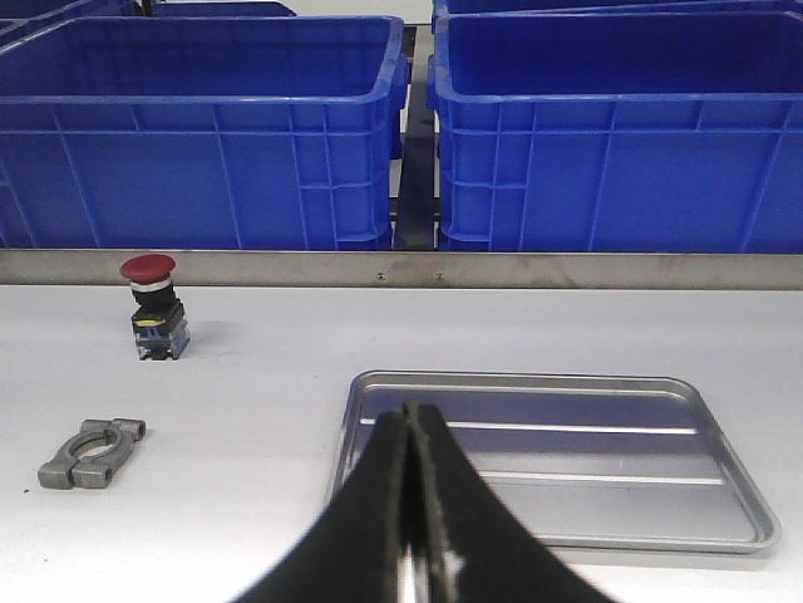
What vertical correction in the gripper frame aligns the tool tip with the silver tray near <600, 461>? down 15.8 centimeters
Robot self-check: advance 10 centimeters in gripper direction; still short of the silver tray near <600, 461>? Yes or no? yes
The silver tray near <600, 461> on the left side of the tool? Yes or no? no
